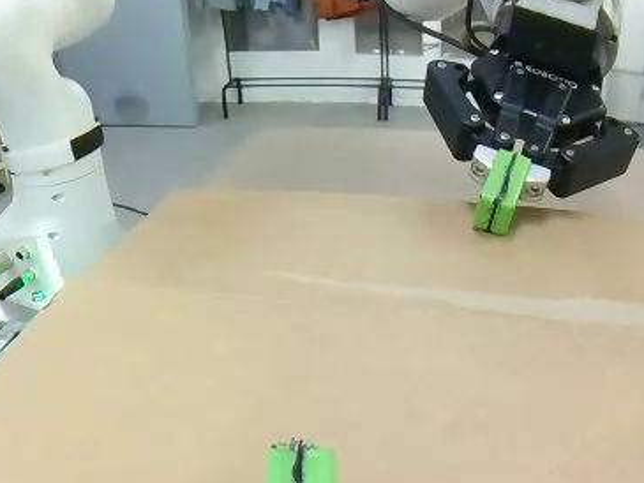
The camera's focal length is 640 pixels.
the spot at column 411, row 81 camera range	4127 mm
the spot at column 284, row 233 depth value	308 mm
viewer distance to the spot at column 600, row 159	317 mm
